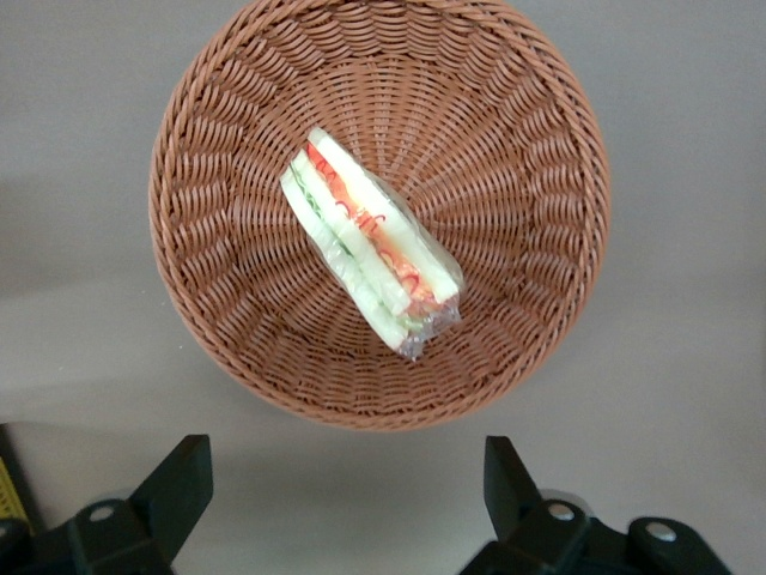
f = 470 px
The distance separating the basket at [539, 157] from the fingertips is 24 cm.
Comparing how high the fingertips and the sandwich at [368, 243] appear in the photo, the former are lower.
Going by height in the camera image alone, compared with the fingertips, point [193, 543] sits lower.
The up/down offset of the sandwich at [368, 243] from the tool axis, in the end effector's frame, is 6 cm up.
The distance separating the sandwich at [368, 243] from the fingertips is 12 cm.
